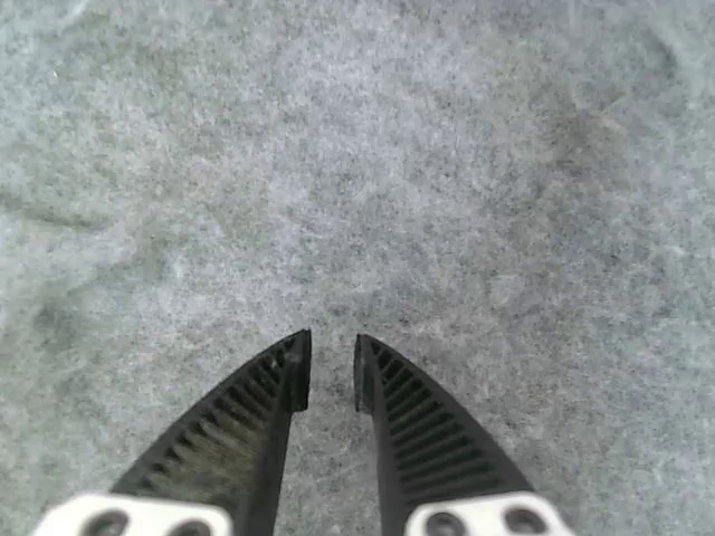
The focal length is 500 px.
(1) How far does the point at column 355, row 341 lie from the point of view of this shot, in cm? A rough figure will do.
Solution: About 13 cm.
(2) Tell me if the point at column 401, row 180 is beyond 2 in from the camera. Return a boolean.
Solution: True
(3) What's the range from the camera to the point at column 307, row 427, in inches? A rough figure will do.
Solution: About 5 in.
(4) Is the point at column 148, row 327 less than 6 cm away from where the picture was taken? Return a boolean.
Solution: False
